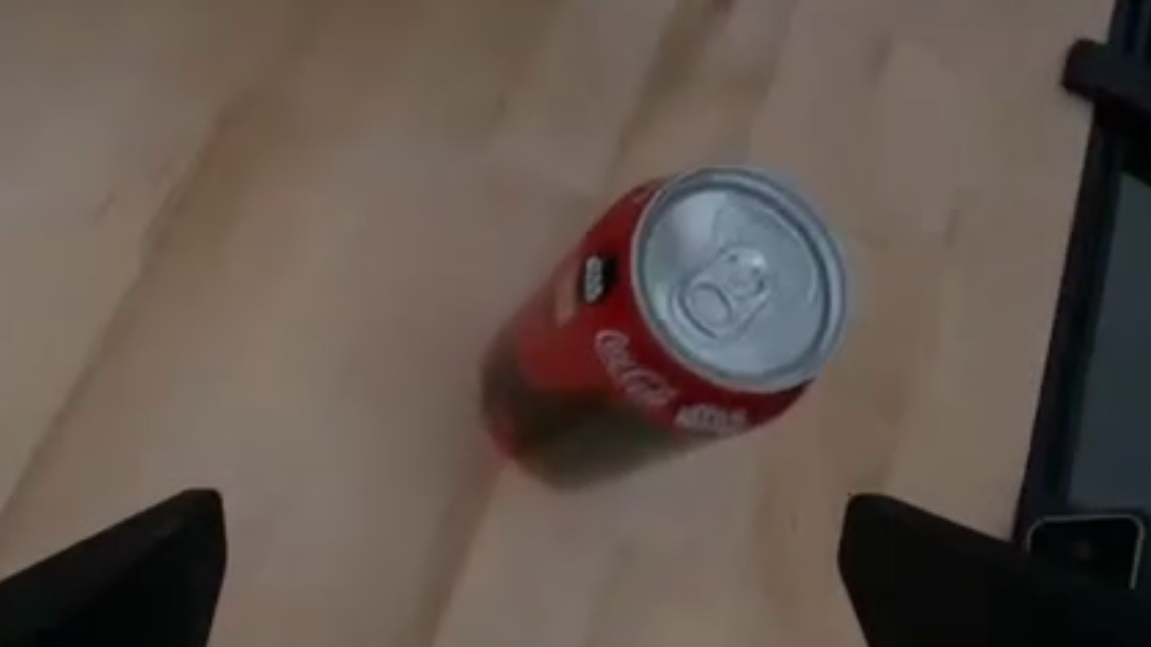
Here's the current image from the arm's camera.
The canned beverage is roughly 6.0 cm across.
Looking through the camera, the canned beverage is about 19.5 cm away.
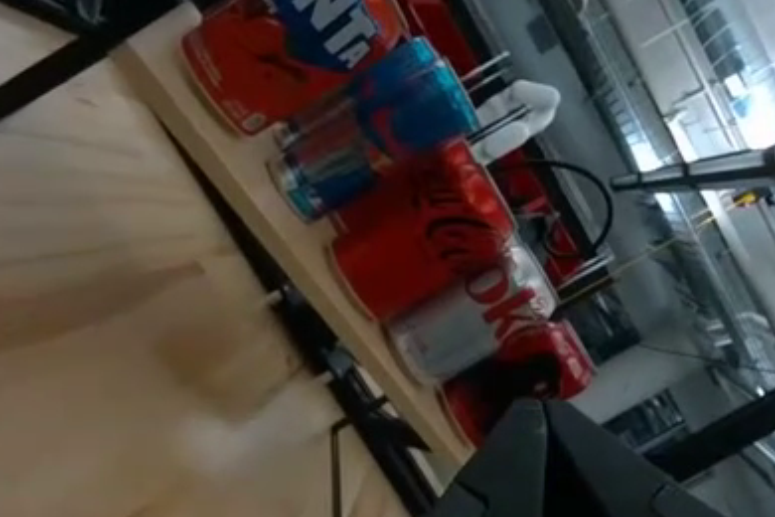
The red cola can at (430, 241) is roughly 12.0 cm across.
Looking through the camera, the canned beverage at (452, 333) is about 46.7 cm away.
